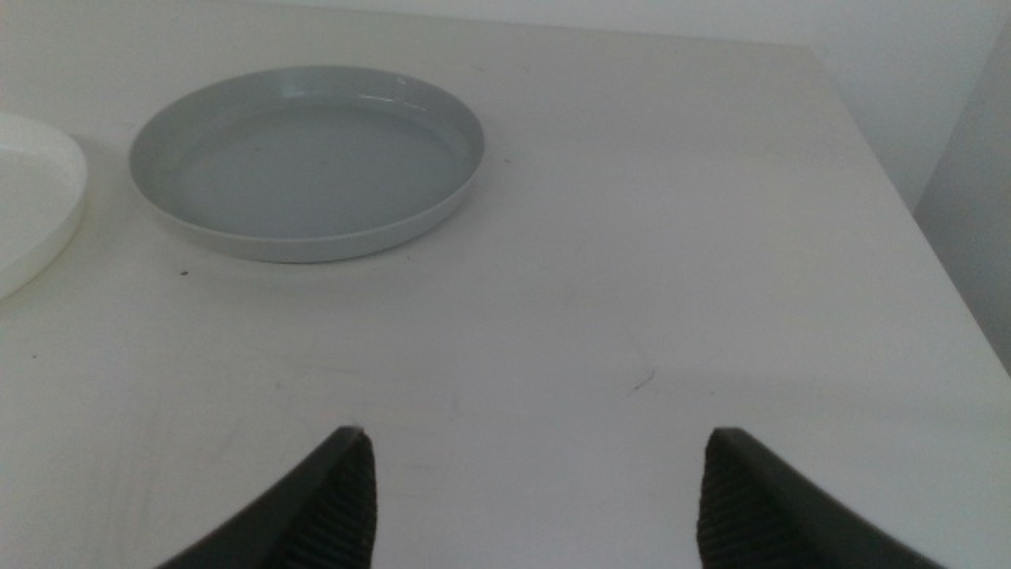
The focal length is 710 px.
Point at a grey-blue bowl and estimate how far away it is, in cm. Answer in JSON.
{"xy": [308, 157], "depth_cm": 41.3}
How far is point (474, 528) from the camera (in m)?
0.246
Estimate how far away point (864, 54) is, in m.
0.596
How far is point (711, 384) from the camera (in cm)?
30.3
